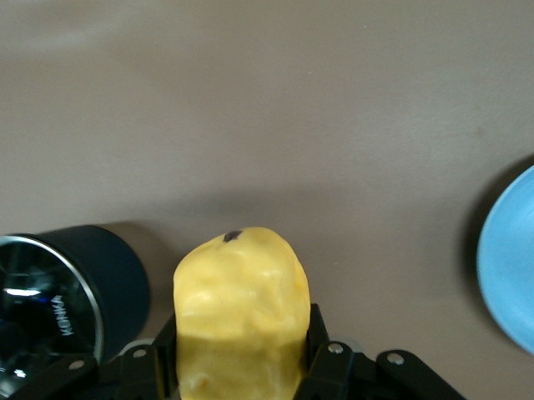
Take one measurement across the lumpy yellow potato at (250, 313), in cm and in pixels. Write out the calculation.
Physical span ≈ 5.2 cm
Edge pixels: (175, 313), (309, 313)
Apparent span = 309 - 175 = 134 px
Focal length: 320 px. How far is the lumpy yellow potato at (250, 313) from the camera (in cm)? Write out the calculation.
Depth = focal length × physical span / apparent span = 320 × 5.2 / 134 = 12.4 cm
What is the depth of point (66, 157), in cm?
37.2
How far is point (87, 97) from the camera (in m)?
0.360
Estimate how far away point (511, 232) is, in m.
0.283
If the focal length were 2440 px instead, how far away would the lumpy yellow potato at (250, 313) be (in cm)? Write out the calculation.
Depth = focal length × physical span / apparent span = 2440 × 5.2 / 134 = 94.7 cm
